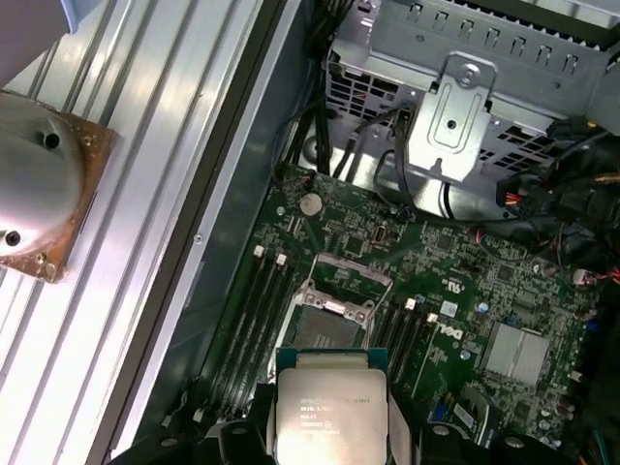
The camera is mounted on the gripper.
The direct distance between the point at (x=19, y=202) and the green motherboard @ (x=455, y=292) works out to 37.2 cm.
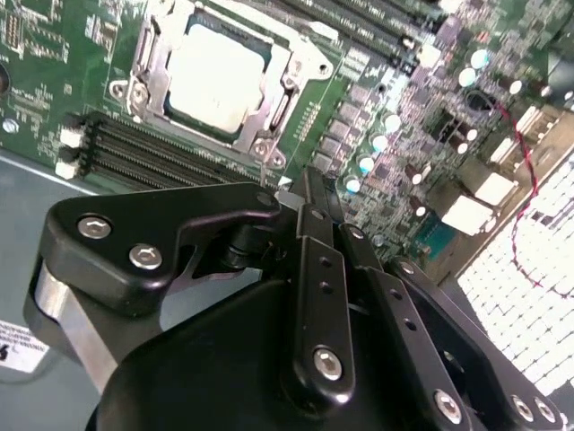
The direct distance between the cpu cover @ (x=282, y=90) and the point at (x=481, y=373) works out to 14.7 cm.
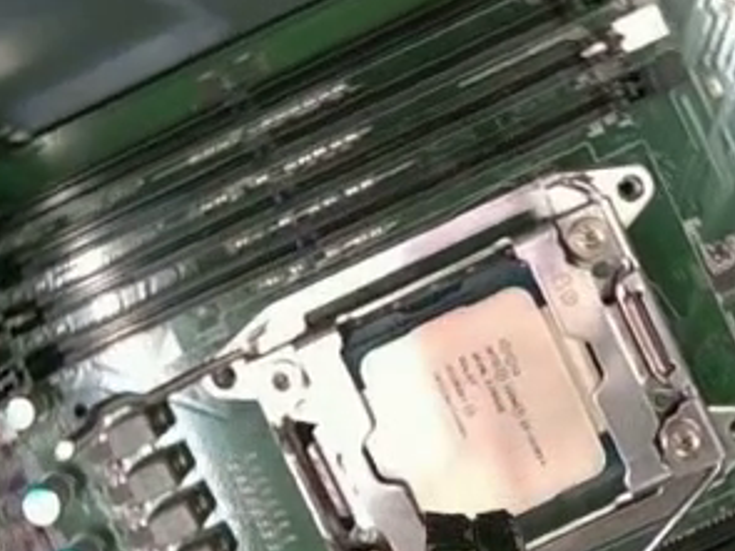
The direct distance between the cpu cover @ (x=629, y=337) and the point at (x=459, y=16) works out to 7.4 cm.
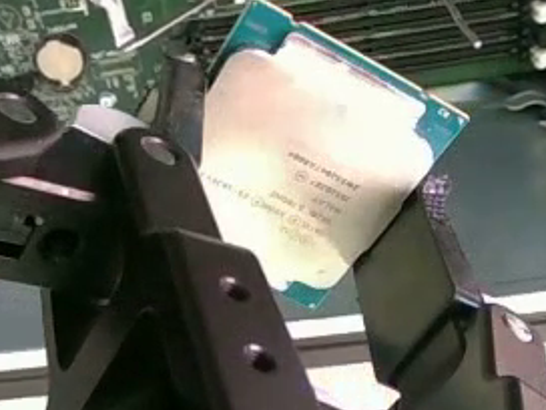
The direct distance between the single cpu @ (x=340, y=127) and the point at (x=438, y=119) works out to 1.8 cm.
